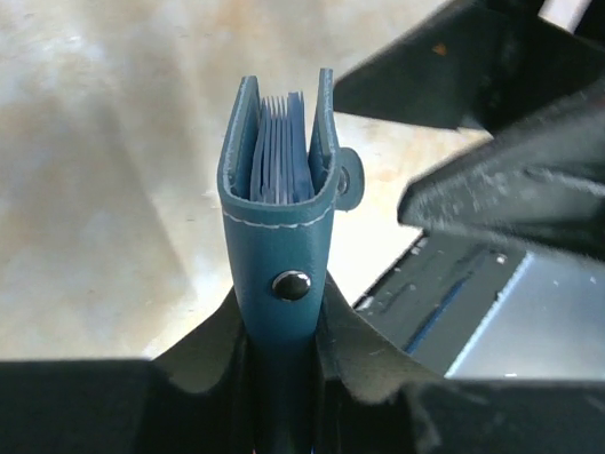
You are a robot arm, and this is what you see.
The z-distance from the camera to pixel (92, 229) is seven inches.
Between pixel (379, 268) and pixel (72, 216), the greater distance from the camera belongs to pixel (379, 268).
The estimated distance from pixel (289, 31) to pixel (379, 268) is six inches.
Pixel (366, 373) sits three inches from the camera.
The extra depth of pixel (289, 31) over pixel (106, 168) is two inches.
